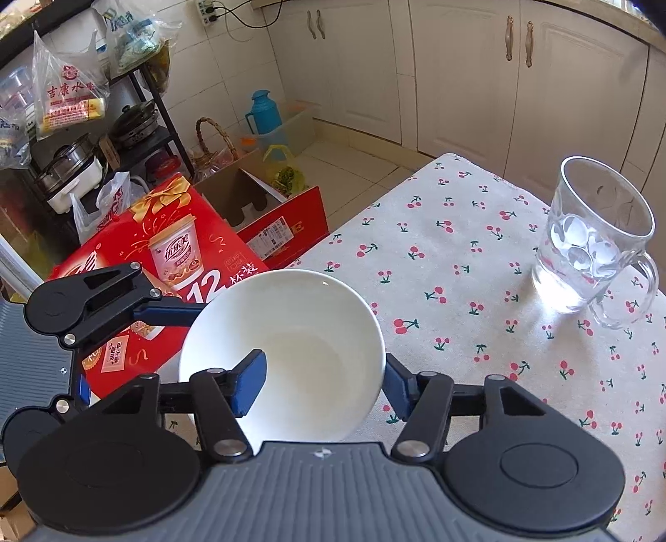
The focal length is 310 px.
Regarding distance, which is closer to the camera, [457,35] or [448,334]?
[448,334]

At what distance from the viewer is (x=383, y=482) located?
4.8 cm

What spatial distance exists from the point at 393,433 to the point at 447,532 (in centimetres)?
14.7

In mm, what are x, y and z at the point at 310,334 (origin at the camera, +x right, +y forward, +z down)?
(-7, 172, 27)

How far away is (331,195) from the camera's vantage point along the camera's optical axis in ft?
4.03

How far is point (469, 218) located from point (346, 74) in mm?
1188

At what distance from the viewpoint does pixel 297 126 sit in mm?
1391

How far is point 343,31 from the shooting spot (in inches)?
36.28

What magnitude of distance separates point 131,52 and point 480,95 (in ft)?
3.61

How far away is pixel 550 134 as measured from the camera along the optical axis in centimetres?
64.6

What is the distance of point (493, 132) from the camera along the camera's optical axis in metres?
0.81

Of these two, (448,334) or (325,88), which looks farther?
(325,88)

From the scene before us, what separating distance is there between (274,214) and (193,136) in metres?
1.03

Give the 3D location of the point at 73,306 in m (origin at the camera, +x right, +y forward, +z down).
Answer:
(-0.145, 0.138, 0.012)

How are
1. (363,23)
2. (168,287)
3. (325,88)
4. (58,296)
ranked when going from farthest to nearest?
(325,88) → (363,23) → (168,287) → (58,296)

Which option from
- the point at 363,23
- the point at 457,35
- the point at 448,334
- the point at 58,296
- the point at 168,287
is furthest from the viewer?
the point at 363,23

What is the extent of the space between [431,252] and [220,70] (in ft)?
4.96

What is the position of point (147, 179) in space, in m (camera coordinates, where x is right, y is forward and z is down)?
(-0.734, 1.104, -0.451)

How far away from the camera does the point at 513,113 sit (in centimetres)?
70.3

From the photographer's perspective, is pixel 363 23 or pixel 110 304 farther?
pixel 363 23

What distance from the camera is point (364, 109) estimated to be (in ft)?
3.89

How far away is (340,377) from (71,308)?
0.526 ft

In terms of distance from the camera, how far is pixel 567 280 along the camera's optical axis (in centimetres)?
16.9
